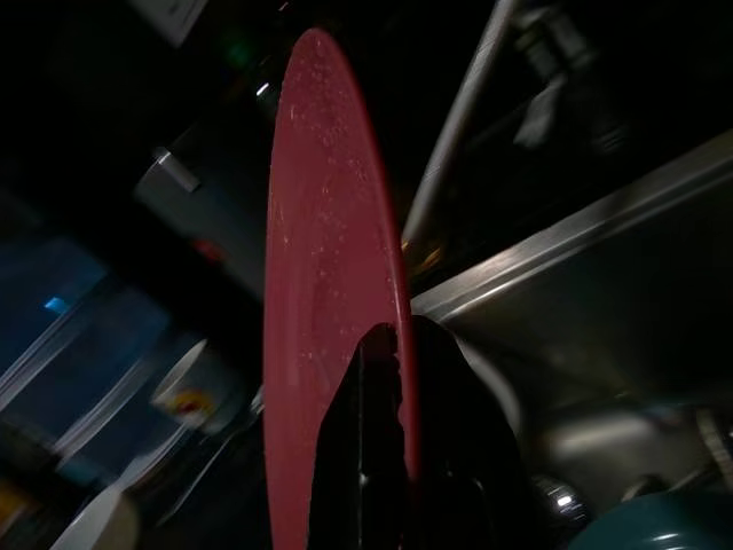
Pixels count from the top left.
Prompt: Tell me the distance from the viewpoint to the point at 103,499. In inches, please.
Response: 19.6 in

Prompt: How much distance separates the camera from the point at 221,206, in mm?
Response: 415 mm

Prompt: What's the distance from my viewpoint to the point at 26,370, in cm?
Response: 53.7 cm

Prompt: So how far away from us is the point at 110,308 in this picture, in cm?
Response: 60.0 cm

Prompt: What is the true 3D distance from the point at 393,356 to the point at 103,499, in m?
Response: 0.565 m

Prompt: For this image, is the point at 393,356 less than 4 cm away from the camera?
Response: No

